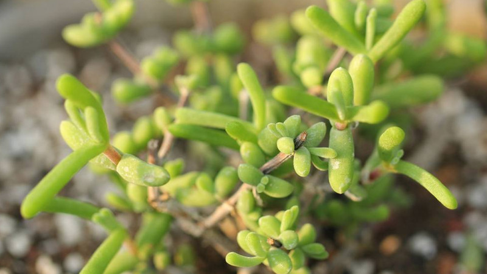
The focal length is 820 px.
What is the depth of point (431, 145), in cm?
24.7
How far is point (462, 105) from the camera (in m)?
0.26
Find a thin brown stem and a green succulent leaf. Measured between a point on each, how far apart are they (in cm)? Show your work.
Thin brown stem: at (244, 186), depth: about 17.0 cm
Green succulent leaf: at (57, 179), depth: about 15.2 cm
Offset in the image plane: about 3.5 cm
Depth offset = 17.0 - 15.2 = 1.8 cm
Total distance = sqrt(offset in the image plane^2 + depth offset^2) = sqrt(3.5^2 + 1.8^2) = 3.9 cm
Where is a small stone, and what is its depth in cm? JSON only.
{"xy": [423, 245], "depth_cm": 22.3}
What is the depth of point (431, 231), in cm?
22.8
